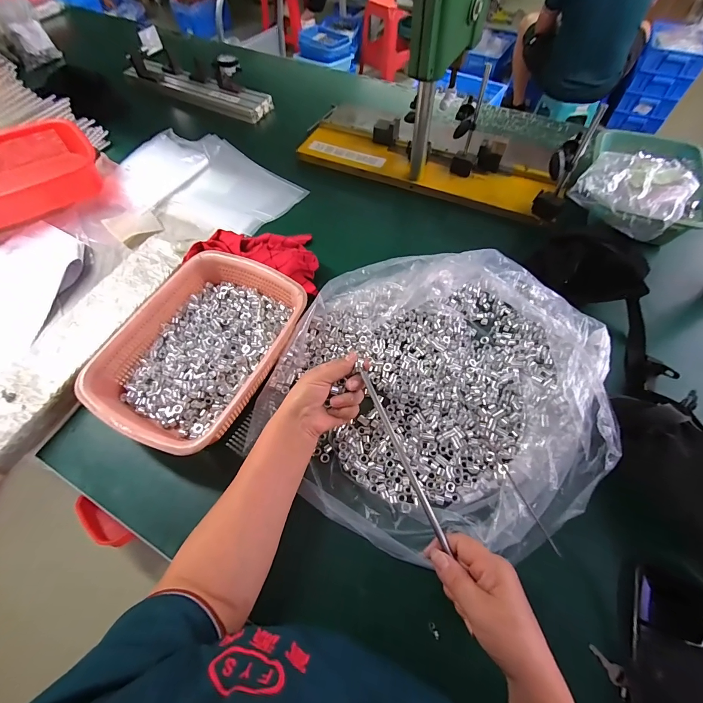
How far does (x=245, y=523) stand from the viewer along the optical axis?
0.367 m

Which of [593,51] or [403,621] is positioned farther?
[593,51]

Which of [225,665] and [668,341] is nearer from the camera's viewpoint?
[225,665]

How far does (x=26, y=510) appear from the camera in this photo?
3.679 ft

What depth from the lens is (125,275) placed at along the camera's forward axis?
1.922 ft

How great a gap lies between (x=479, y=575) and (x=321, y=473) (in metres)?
0.212

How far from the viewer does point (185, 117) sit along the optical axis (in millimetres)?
1045

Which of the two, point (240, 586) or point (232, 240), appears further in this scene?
point (232, 240)

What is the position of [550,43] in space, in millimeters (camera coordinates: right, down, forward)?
(961, -1485, 1616)

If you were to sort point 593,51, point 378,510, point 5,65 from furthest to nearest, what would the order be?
1. point 593,51
2. point 5,65
3. point 378,510

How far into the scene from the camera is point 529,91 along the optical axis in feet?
6.060

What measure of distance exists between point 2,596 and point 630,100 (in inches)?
136.83

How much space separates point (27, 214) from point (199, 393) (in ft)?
1.951

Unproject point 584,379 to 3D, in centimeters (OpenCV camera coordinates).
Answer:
(28.7, 3.4, 41.4)

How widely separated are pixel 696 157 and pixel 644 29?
4.857 ft

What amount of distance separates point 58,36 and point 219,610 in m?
1.920

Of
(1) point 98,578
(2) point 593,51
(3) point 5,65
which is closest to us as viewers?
(3) point 5,65

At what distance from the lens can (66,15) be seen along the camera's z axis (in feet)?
4.058

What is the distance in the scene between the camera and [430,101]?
1.942 feet

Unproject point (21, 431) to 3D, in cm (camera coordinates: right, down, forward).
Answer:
(-43.8, 10.7, 44.6)

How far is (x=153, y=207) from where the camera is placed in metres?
0.720

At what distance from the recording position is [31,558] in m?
1.130

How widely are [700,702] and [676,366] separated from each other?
0.422 m
